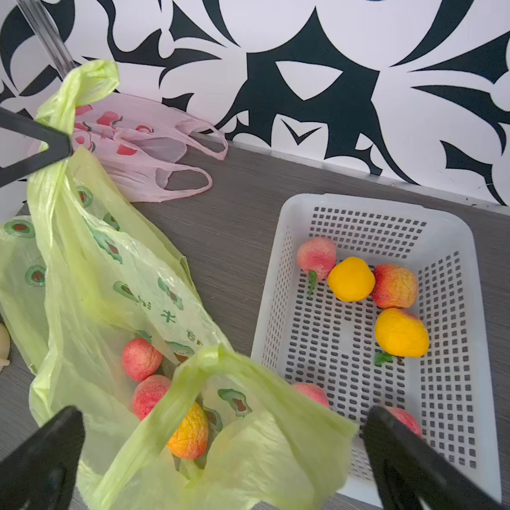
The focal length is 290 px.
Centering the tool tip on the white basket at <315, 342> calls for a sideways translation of 13 cm right.
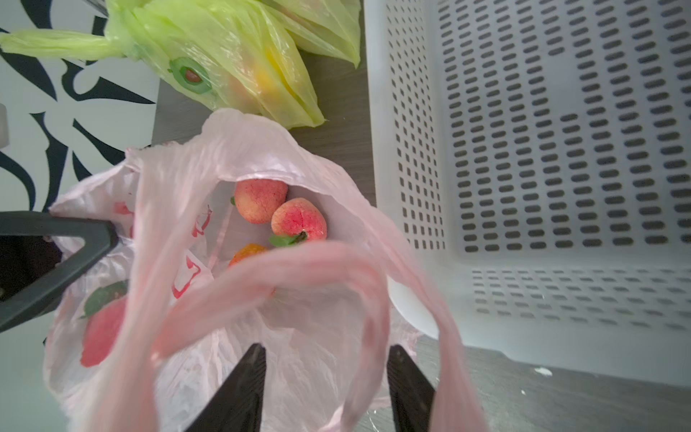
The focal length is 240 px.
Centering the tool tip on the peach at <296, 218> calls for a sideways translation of 4 cm left.
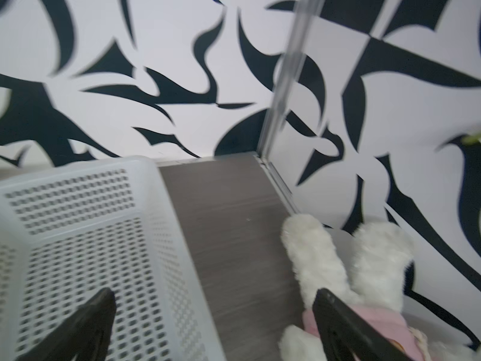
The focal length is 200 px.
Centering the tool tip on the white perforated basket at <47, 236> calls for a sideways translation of 29 cm left.
